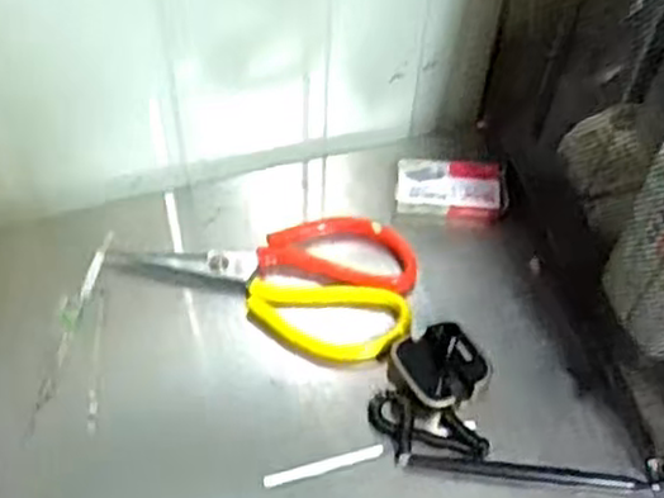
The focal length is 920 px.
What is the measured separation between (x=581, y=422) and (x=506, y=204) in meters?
0.149

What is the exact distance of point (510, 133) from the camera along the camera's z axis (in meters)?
0.601

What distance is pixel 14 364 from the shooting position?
53.4 cm

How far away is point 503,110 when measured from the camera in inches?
23.63

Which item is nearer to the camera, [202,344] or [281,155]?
[202,344]

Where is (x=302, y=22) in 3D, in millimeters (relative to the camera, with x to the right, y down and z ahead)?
(-18, -136, 551)

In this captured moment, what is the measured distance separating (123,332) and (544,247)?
264 mm

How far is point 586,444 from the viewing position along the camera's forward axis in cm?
51.4

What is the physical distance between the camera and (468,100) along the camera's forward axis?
63.2 centimetres

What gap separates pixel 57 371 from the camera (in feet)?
1.750

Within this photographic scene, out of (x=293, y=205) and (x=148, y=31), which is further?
(x=293, y=205)

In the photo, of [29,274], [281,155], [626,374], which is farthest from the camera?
[281,155]

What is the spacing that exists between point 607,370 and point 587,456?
0.169 feet

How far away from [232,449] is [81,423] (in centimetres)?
8.7

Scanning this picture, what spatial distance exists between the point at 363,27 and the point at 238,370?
222 mm

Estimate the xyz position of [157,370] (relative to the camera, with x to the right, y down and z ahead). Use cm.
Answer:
(-10.2, 7.1, 53.4)

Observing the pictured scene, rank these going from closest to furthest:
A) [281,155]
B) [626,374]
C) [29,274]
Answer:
[626,374], [29,274], [281,155]

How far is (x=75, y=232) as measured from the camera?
587mm

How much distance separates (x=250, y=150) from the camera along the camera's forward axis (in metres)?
0.619

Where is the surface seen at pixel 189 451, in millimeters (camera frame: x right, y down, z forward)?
(-79, 112, 505)

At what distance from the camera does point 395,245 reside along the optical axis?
0.582m

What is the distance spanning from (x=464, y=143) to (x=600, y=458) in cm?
24.4

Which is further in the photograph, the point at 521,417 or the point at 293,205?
the point at 293,205
